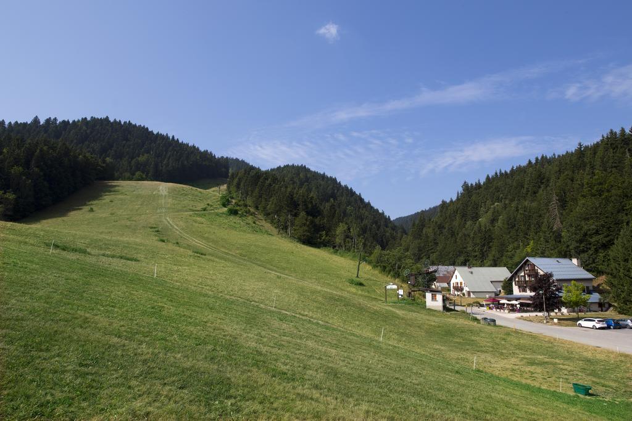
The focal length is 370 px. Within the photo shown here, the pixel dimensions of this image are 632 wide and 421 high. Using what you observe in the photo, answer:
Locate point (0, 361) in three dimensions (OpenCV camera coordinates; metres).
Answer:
(-7.10, 3.41, 8.38)

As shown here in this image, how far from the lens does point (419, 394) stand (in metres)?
14.6

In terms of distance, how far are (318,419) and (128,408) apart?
4.78 m

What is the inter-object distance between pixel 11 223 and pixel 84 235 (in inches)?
327

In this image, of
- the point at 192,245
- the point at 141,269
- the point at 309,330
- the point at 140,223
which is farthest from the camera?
the point at 140,223

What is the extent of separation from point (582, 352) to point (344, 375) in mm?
30000

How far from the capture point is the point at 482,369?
2544 cm

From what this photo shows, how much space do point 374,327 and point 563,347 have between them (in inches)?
739

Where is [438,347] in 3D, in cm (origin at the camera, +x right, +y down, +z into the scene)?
(1024, 1145, 3108)

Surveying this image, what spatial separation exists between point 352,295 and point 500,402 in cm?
3535

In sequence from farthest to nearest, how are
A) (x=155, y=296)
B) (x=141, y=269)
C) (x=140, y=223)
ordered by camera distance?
1. (x=140, y=223)
2. (x=141, y=269)
3. (x=155, y=296)

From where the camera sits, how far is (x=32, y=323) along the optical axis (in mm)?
10617

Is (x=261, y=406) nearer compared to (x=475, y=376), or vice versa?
(x=261, y=406)

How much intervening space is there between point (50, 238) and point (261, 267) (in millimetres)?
27567

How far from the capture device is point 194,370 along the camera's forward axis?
36.1 ft

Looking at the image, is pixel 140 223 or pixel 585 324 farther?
pixel 140 223

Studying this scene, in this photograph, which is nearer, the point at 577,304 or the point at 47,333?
the point at 47,333

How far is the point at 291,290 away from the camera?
38.6 m

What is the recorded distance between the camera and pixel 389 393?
13.7 meters

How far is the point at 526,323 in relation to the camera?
56.5 meters

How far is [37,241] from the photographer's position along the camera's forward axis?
2900 centimetres

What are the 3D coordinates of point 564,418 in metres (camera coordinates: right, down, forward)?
(10.41, 8.72, 15.59)

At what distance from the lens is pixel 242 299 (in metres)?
27.7
